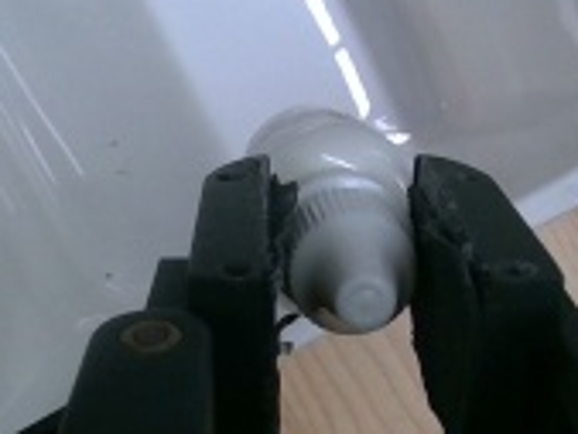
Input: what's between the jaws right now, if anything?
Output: a small white bottle
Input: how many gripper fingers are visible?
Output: two
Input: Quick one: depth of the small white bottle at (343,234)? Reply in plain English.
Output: Maybe 9.5 centimeters.
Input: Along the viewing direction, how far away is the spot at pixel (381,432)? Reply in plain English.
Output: Maybe 29.5 centimeters.
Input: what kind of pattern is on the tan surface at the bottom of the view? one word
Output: woodgrain
